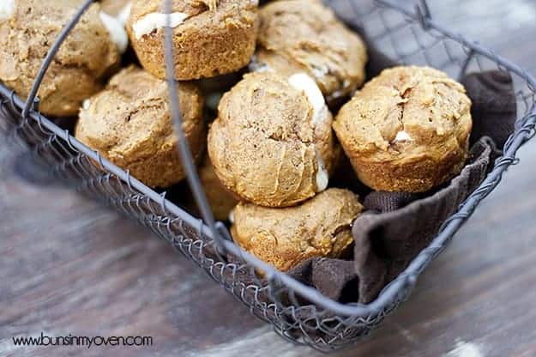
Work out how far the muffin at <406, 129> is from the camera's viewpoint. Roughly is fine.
approx. 18 inches
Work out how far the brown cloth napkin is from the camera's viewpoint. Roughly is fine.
approx. 16 inches
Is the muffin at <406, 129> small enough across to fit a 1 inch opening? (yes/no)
no
